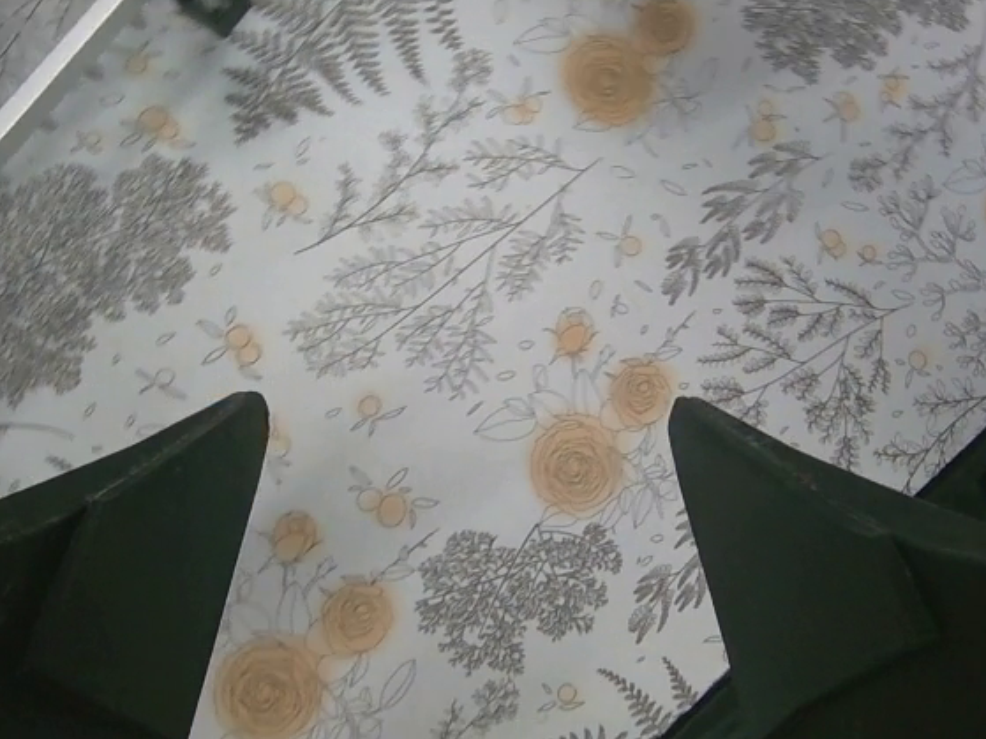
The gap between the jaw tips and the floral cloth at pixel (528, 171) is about 176 mm.
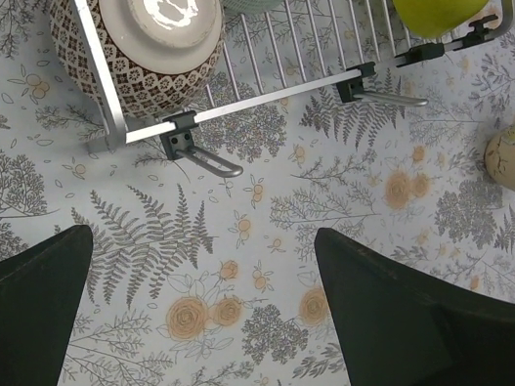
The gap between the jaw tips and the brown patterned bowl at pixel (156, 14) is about 126 mm.
